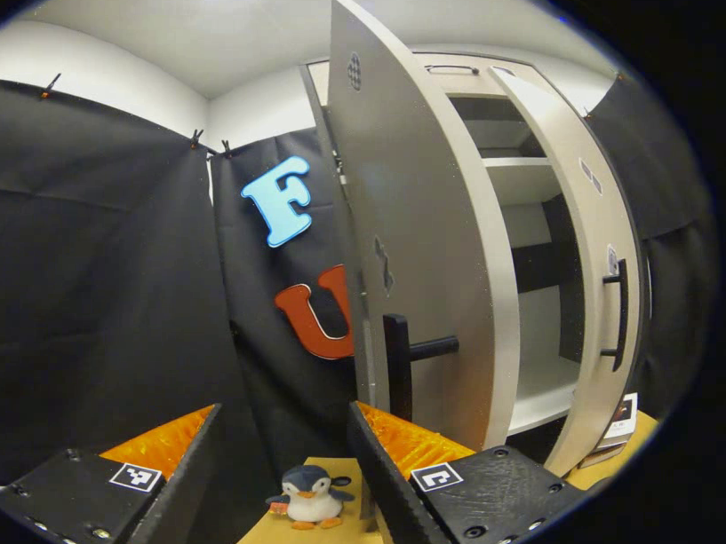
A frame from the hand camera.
| 3D dist the small penguin toy at (x=307, y=497) to point (x=297, y=482) (centimeters) | 6.0 |
| depth of the small penguin toy at (x=307, y=497) (centimeters) | 44.3 |
| point (x=74, y=411) camera depth (centimeters) | 32.4 |
